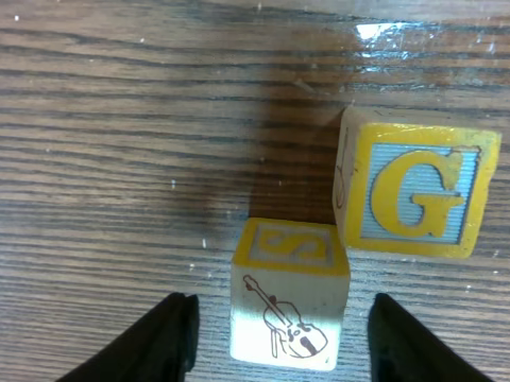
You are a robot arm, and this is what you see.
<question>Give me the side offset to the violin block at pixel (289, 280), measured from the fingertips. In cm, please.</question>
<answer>Right by 0.5cm</answer>
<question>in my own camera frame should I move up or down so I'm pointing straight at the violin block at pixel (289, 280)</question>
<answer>Up</answer>
